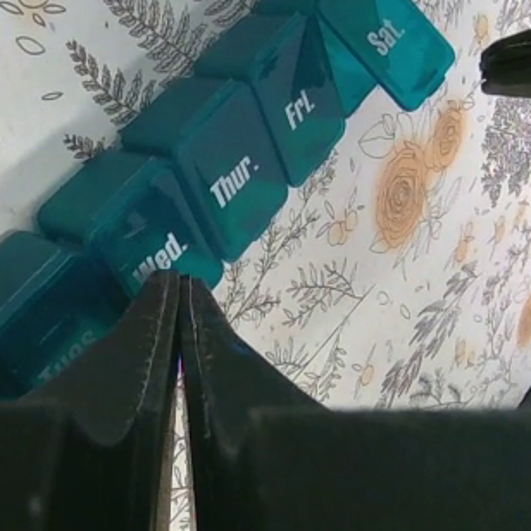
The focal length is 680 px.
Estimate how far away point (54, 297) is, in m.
0.134
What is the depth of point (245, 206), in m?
0.166
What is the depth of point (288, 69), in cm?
16.7
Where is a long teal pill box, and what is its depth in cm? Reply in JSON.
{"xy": [123, 209], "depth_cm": 14.1}
